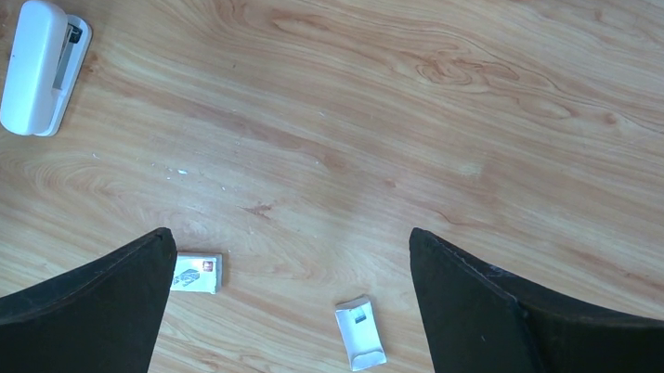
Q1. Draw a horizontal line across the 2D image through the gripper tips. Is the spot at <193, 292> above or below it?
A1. below

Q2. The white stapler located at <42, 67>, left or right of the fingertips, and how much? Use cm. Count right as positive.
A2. -18.6

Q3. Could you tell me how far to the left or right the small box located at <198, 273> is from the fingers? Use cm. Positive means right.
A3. -7.2

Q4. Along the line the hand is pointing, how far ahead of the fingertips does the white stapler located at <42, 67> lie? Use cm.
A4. 18.2

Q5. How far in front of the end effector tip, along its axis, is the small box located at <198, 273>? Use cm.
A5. 7.5

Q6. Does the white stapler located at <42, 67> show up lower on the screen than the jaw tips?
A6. no

